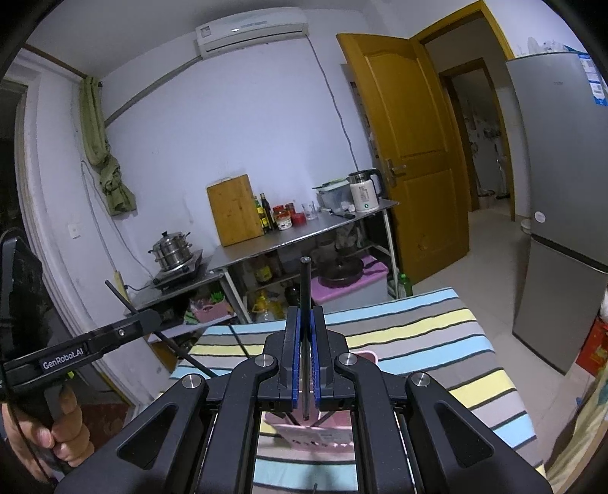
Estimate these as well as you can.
[request] How far is the surface at [385, 248] from me, looking through this camera? Roughly is fine.
[reply] Approximately 1.6 meters.
[request] Would you say the surface at [298, 214] lies more than 3 meters from where the camera is? Answer yes or no.
[reply] No.
[request] How far is the surface at [163, 149] away from the surface at [488, 165]? Roughly is fine.
[reply] Approximately 4.1 meters.
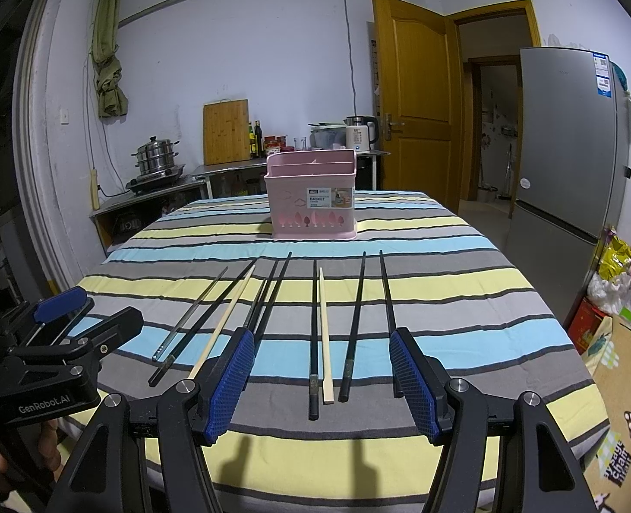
[request] How far is the surface at [300, 72] from me, looking through this camera? Roughly is fine.
[reply] Approximately 1.6 meters.
[request] Would you say the surface at [469, 216] lies more than 5 meters from where the camera is? Answer yes or no.
[reply] No.
[request] How far is the surface at [142, 192] away from the surface at [305, 444]? Roughly is fine.
[reply] Approximately 1.5 meters.
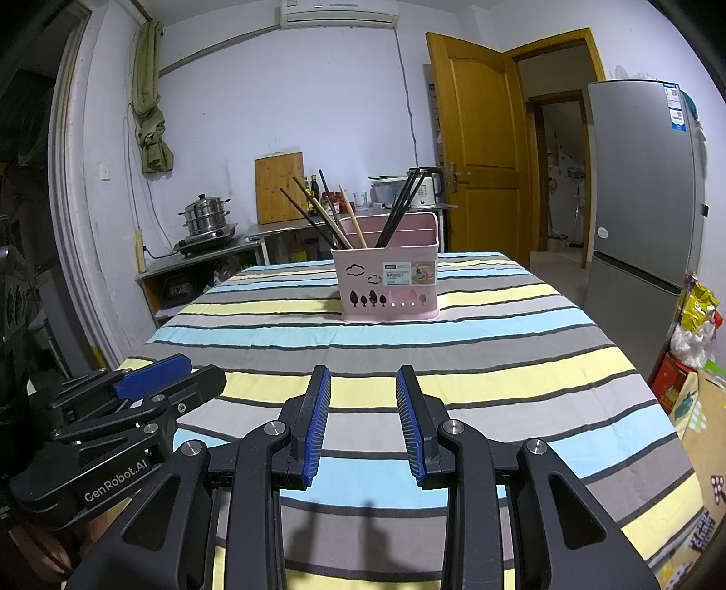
[request] How far is the surface at [573, 151] from me, looking through this camera? Roughly is fine.
[reply] Approximately 2.5 meters.
[request] Would you say the surface at [191, 294] lies more than 3 meters from where the camera is? Answer yes or no.
[reply] No.
[request] How far is the surface at [573, 151] away from the surface at [529, 286]? Roughly is fine.
[reply] Approximately 3.9 meters.
